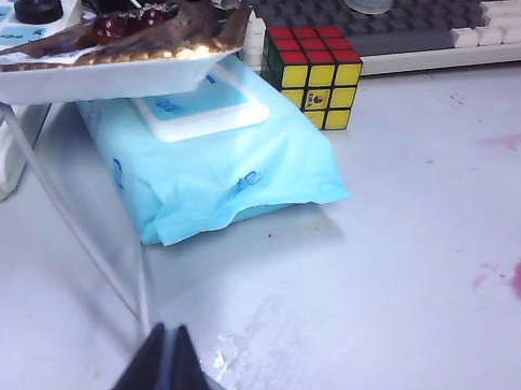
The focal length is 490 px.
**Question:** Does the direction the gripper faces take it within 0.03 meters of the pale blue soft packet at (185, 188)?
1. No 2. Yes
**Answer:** 1

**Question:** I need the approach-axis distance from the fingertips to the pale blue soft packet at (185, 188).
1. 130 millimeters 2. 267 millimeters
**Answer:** 1

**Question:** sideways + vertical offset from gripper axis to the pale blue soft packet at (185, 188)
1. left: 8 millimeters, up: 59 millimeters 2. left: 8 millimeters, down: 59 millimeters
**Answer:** 2

